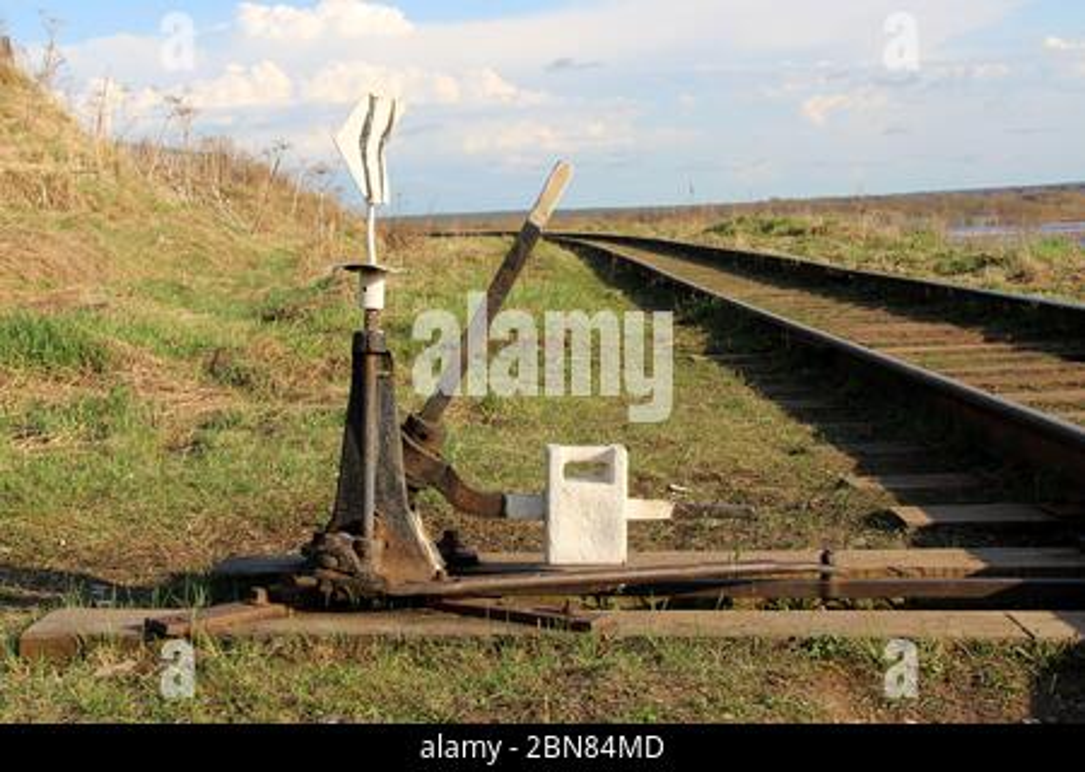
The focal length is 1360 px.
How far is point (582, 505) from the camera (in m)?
3.996
